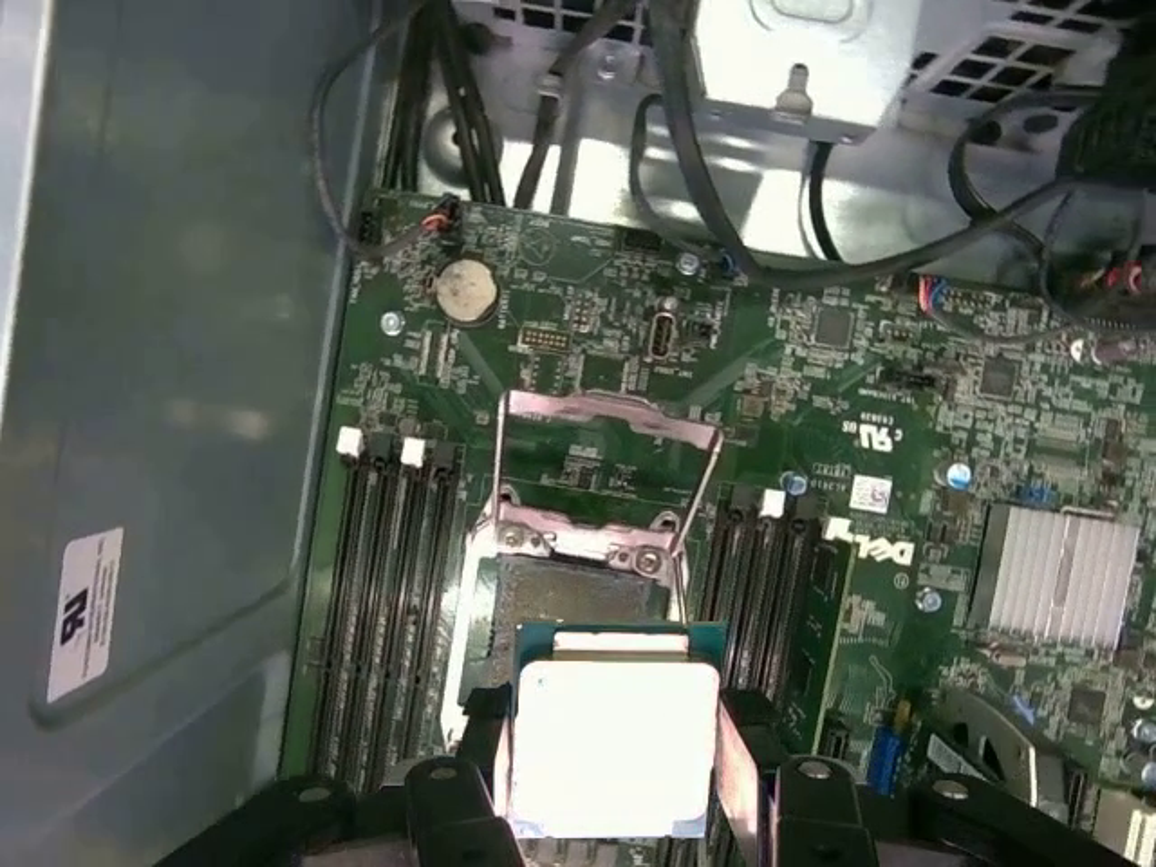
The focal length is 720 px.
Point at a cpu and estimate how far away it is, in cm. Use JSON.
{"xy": [605, 741], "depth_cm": 14.6}
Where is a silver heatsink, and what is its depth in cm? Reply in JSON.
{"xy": [1057, 575], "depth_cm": 23.3}
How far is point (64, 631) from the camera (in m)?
0.13
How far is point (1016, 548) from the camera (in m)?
0.23
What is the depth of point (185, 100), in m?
0.13
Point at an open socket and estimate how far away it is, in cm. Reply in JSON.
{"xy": [569, 605], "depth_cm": 24.2}
